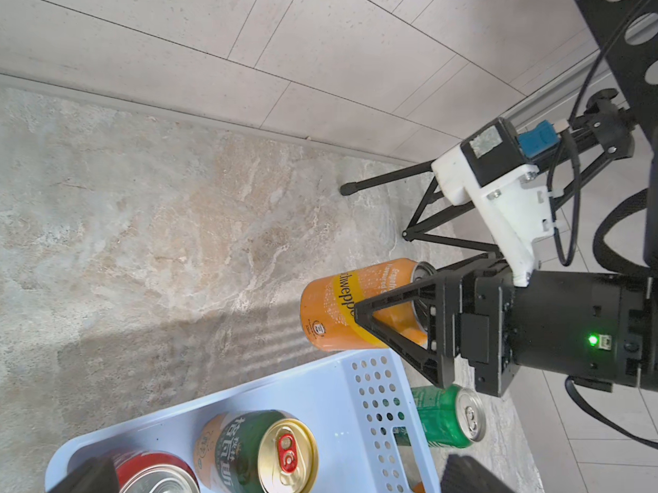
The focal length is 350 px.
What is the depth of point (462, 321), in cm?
21.2
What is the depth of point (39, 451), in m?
0.27
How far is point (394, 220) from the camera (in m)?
0.61
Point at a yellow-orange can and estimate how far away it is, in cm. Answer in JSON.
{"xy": [329, 296], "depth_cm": 29.7}
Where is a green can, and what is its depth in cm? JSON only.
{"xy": [452, 415], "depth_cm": 37.7}
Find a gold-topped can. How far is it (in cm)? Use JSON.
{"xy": [255, 450], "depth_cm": 24.3}
